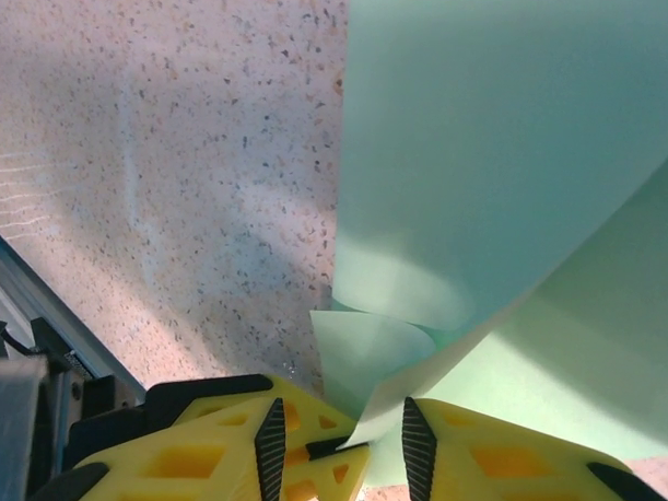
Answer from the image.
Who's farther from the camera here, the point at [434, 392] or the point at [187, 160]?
The point at [187, 160] is further away.
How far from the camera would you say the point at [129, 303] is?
Estimated at 26.6 cm.
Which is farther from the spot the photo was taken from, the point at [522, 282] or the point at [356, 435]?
The point at [356, 435], by depth.
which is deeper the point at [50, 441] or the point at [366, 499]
My answer is the point at [366, 499].
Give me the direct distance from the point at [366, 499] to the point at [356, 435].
About 4.8 cm.
